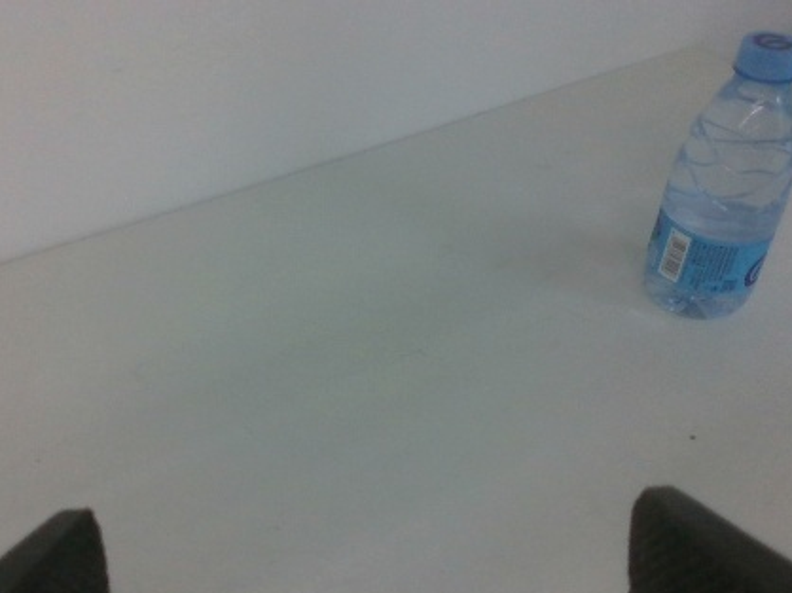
Does the bottle measure less than 4 cm from side to side? Return JSON.
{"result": false}
How long is it, the bottle? (in centimetres) Round it. Return JSON.
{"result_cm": 17}
